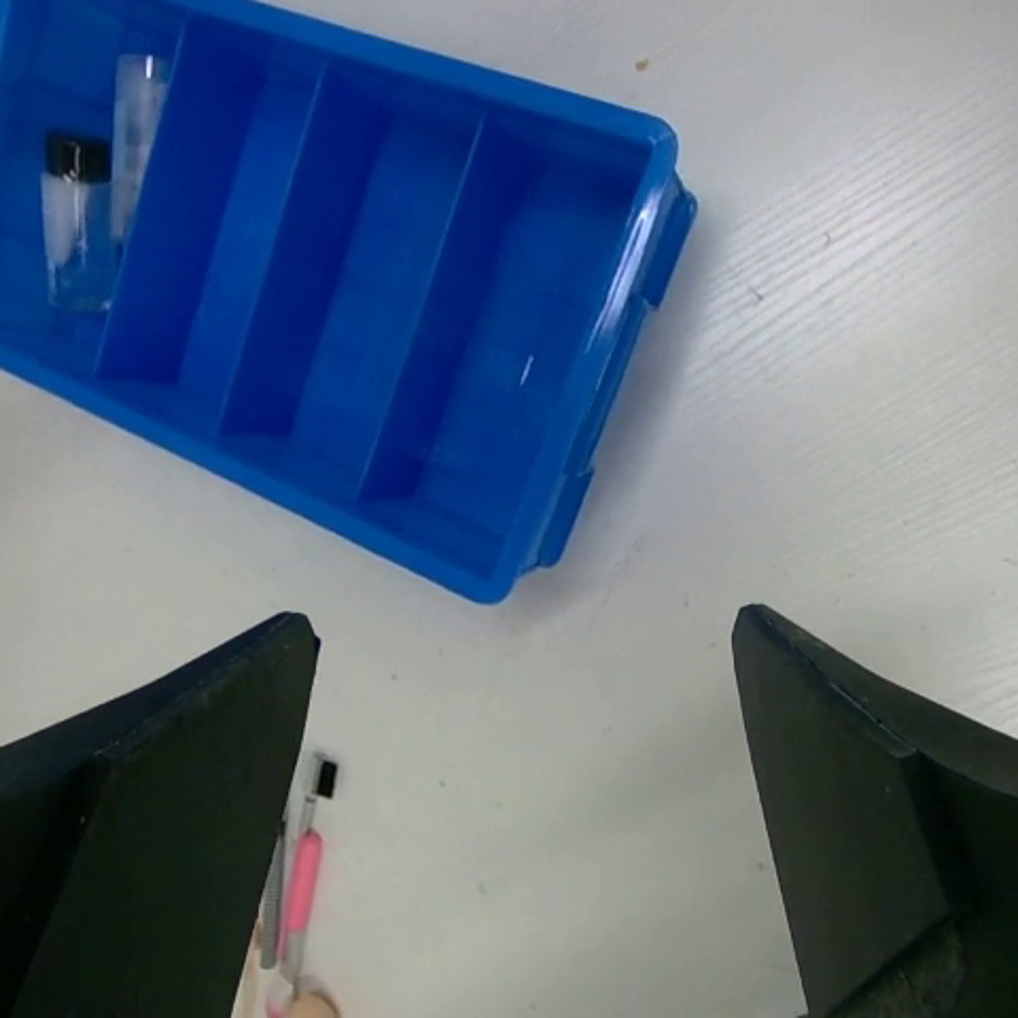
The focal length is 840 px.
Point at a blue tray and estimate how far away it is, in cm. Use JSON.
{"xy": [399, 259], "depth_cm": 42.5}
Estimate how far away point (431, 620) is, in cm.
44.3
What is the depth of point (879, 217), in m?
0.360
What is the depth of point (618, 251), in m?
0.313
